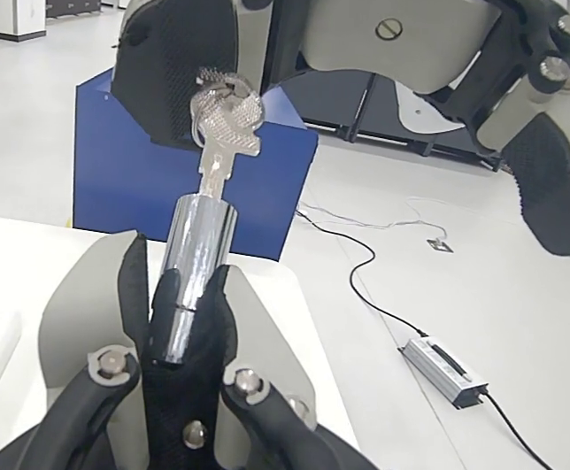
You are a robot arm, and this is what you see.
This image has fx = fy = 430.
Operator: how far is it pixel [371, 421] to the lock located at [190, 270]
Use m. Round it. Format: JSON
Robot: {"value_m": 1.33}
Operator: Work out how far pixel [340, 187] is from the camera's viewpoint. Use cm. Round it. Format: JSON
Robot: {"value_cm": 321}
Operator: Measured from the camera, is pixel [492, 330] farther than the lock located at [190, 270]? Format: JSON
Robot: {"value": true}
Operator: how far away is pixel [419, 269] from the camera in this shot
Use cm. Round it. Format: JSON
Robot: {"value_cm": 235}
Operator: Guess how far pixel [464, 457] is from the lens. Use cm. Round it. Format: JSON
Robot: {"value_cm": 130}
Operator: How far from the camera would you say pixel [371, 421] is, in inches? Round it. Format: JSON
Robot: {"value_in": 51}
